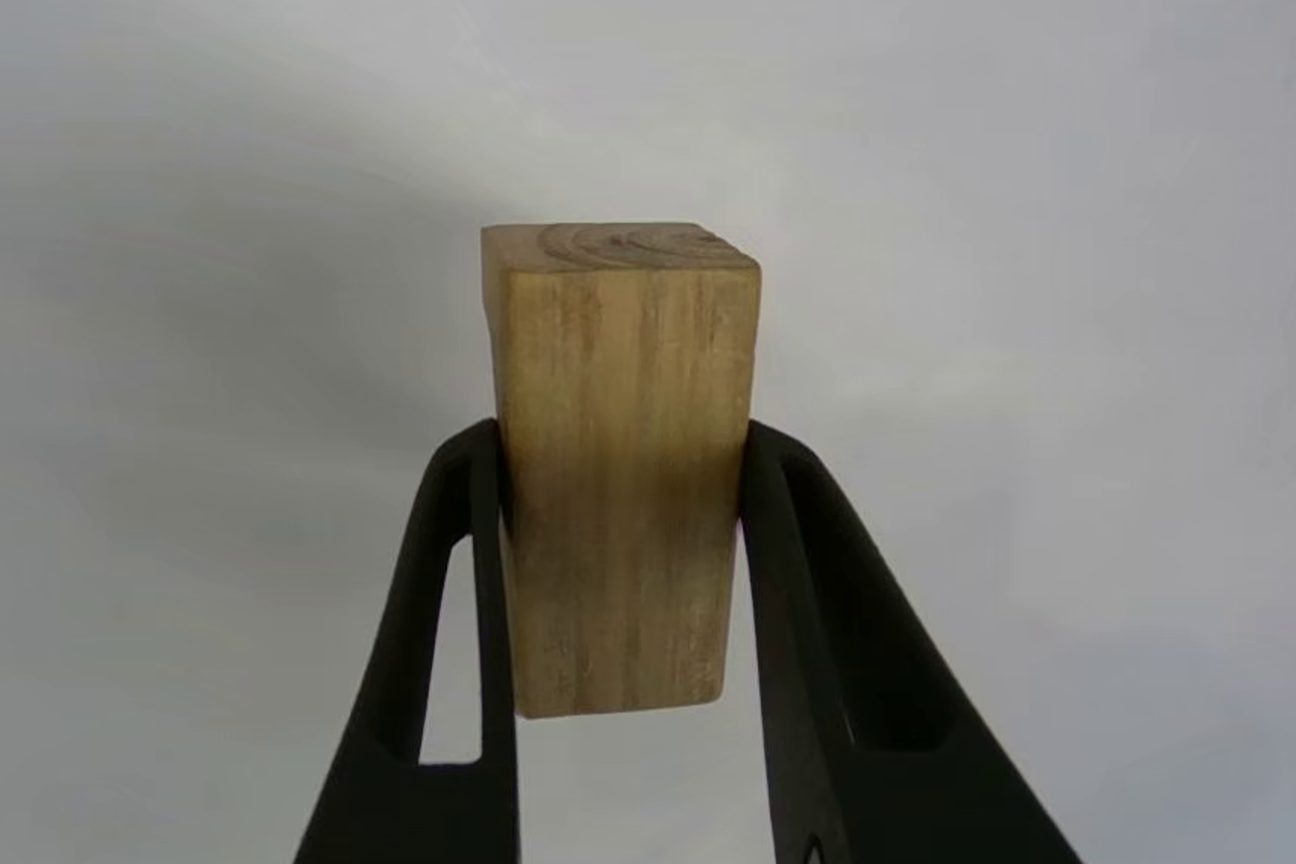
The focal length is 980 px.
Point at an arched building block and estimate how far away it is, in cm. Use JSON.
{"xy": [620, 332], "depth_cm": 10.5}
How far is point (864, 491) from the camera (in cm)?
22.8
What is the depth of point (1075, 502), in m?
0.242
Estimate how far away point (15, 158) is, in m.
0.167
